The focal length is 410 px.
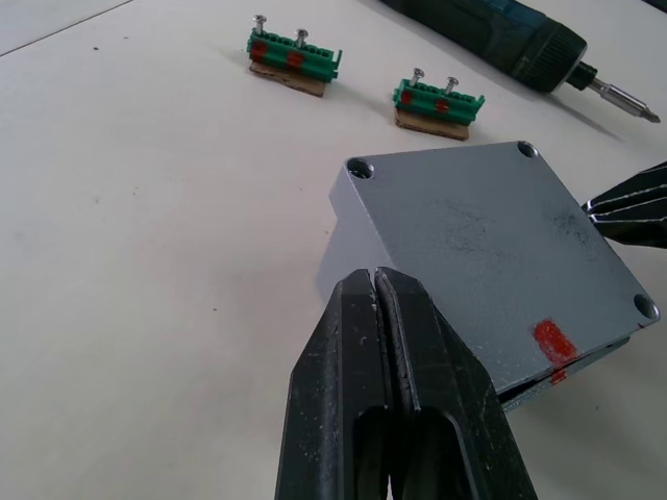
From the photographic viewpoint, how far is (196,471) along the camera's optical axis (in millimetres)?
115

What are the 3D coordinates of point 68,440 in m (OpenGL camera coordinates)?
(-0.074, -0.053, -0.112)

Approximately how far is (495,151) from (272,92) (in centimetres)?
12.6

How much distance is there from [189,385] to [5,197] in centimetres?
9.8

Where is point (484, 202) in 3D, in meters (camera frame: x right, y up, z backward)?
(0.044, 0.014, -0.121)

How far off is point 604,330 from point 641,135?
24.4cm

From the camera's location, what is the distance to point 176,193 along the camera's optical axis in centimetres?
16.5

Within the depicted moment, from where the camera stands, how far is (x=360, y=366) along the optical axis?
63mm

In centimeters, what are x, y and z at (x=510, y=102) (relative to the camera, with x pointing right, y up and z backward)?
(11.4, 9.5, -26.4)

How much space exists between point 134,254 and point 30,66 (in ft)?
0.378

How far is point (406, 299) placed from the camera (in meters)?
0.076

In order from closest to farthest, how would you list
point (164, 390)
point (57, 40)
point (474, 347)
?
point (474, 347), point (164, 390), point (57, 40)

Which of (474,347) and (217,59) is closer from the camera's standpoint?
(474,347)

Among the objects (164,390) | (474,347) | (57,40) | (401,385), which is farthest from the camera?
(57,40)

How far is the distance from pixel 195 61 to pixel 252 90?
34 millimetres

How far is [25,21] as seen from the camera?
200mm

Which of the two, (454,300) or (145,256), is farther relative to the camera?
(145,256)

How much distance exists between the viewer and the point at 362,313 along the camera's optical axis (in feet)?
0.241

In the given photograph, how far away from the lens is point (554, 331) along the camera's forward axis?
0.339 ft

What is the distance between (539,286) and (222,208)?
0.118 m

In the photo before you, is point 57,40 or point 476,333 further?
point 57,40

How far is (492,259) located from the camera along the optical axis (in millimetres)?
112

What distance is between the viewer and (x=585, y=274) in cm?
11.5
